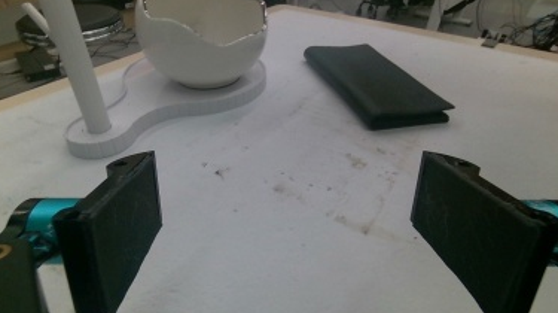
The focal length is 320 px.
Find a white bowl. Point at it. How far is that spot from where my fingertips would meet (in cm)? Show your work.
Where the fingertips would meet: at (285, 186), depth ≈ 11.4 cm
White bowl: at (195, 17), depth ≈ 37.6 cm
Ahead = object depth − fingertip depth = 37.6 − 11.4 = 26.2 cm
Right of the fingertips ≈ -8.2 cm
Down from the fingertips ≈ -18.1 cm
Distance = √(ahead² + right² + down²) = √(26.2² + (-8.2)² + (-18.1)²) = 32.9 cm
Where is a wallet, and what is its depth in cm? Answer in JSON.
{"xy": [392, 102], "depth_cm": 32.1}
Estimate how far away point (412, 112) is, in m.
0.31
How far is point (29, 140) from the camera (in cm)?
29.5
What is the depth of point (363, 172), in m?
0.27
